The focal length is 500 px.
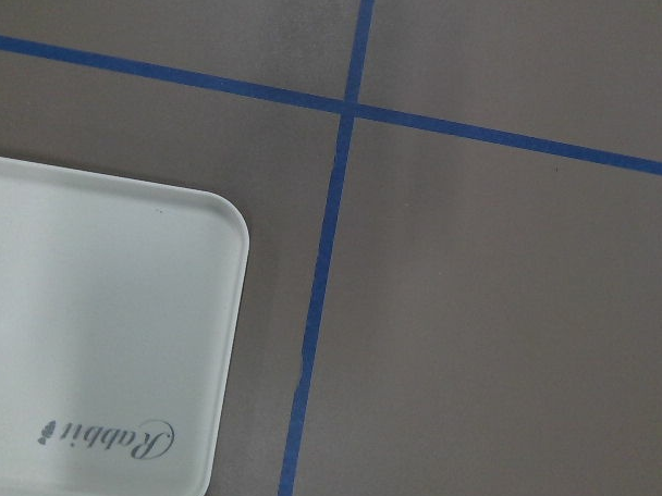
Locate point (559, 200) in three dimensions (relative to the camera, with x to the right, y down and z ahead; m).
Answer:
(0.173, -0.036, 0.384)

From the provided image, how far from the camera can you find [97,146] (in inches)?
13.76

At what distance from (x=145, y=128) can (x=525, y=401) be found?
0.34 meters

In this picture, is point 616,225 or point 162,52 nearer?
point 162,52

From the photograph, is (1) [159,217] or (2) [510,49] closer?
(1) [159,217]

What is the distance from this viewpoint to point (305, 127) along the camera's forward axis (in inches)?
14.39

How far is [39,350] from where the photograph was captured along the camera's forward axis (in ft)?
1.11

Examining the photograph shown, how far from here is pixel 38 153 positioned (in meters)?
0.34

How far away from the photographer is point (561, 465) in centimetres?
37.5

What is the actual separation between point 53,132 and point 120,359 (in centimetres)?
16.5

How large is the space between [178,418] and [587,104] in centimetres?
38.3

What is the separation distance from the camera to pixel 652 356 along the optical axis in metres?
0.39

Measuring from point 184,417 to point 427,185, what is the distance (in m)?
0.24

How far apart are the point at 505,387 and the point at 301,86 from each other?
0.27 metres

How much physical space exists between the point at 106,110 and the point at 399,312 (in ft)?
0.83

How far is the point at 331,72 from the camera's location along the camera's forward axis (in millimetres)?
369

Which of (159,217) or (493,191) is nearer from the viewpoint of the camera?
(159,217)

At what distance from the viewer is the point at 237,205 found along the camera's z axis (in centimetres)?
35.8

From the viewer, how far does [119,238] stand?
0.35 meters

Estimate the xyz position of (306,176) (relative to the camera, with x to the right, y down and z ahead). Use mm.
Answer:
(-18, -52, 364)

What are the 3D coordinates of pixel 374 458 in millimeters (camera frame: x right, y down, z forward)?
(31, 151, 361)
